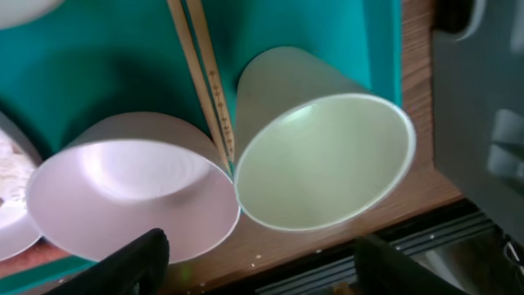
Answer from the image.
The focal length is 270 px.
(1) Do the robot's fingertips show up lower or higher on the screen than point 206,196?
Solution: The robot's fingertips are lower in the image.
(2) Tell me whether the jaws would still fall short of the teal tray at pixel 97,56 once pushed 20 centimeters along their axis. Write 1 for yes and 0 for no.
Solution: 0
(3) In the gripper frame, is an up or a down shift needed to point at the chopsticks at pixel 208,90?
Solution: It's up.
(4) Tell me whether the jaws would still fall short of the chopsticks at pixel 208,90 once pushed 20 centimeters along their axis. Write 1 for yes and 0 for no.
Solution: 0
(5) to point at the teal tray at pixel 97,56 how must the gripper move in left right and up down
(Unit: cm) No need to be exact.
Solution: Jog 9 centimeters left and 5 centimeters up.
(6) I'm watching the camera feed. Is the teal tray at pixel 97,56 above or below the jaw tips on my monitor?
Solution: The teal tray at pixel 97,56 appears above the jaw tips in the photo.
